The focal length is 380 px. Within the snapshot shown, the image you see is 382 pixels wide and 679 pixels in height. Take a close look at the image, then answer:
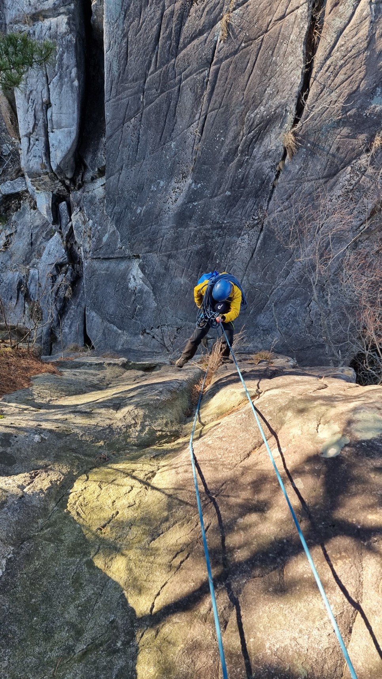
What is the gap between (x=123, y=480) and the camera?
3.12m

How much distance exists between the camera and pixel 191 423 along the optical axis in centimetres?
427

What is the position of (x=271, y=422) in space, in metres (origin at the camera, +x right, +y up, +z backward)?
(0.71, -0.73, -3.36)

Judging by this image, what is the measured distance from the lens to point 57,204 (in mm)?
13188

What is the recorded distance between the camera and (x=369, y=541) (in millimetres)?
2209

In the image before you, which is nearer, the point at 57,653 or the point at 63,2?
the point at 57,653

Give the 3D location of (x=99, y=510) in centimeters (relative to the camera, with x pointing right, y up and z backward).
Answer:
(-69, -128, -285)

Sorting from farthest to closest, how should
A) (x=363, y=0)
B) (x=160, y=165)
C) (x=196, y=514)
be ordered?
(x=160, y=165)
(x=363, y=0)
(x=196, y=514)

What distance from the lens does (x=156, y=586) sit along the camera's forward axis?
7.71ft

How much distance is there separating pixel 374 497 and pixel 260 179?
7877 mm

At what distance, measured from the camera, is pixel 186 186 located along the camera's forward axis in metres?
9.54

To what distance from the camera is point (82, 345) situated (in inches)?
496

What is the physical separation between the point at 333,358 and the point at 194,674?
729cm

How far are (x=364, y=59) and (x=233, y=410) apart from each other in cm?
783

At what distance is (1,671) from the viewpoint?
1993 millimetres

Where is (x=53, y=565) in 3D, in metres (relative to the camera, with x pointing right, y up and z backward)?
(-0.89, -1.46, -2.46)

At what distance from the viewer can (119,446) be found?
3688mm

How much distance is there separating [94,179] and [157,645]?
12.3 meters

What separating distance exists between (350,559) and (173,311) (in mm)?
8565

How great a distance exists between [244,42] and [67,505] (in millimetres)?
9699

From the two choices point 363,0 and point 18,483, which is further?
point 363,0

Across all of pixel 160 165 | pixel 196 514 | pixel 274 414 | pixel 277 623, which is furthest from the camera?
pixel 160 165
